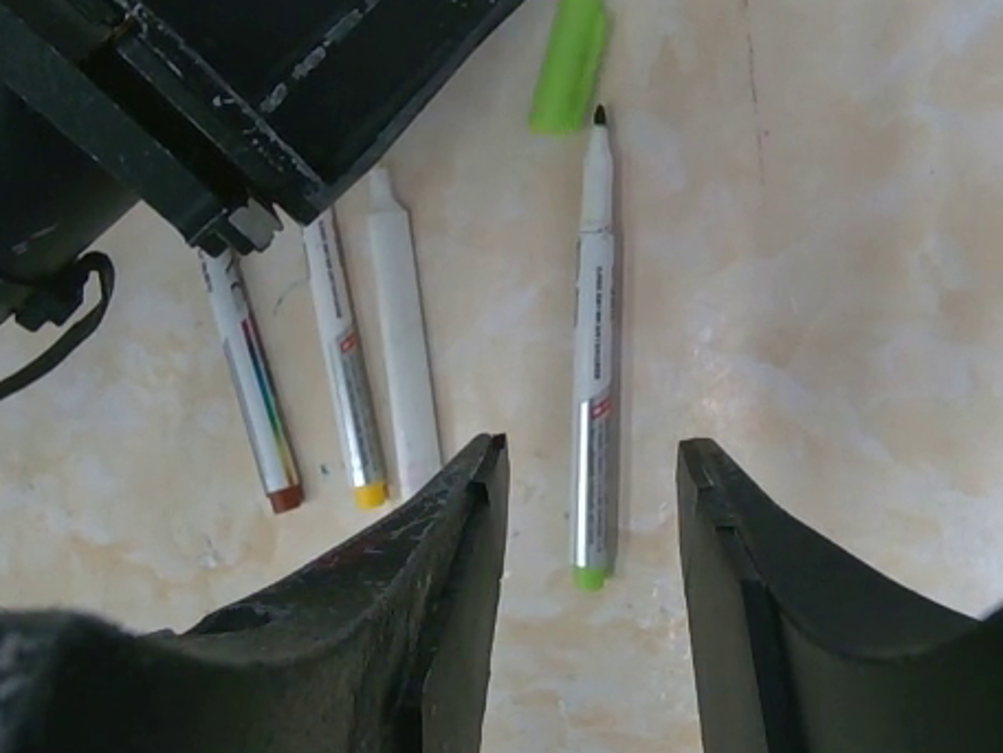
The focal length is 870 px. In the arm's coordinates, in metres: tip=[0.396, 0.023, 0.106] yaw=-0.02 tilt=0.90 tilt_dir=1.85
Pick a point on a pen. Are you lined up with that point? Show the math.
Pen: pixel (590, 483)
Where the gripper would land if lowered vertically: (716, 397)
Gap right in the image ~ -0.036 m
Gap up in the image ~ -0.027 m
Image right, in the arm's axes = (cos(yaw), sin(yaw)) = (cos(-0.02), sin(-0.02)) = (1.000, -0.020)
Image up, in the arm's axes = (-sin(yaw), cos(yaw)) = (0.020, 1.000)
Move = gap right * image right + gap up * image up = -0.036 * (1.000, -0.020) + (-0.027) * (0.020, 1.000) = (-0.037, -0.026) m
Target = tip + move = (0.396, 0.023) + (-0.037, -0.026) = (0.359, -0.003) m
Length of the move = sqrt((-0.037)**2 + (-0.026)**2) = 0.045 m
Lined up (within 0.02 m)? 0.045 >= 0.02, so no
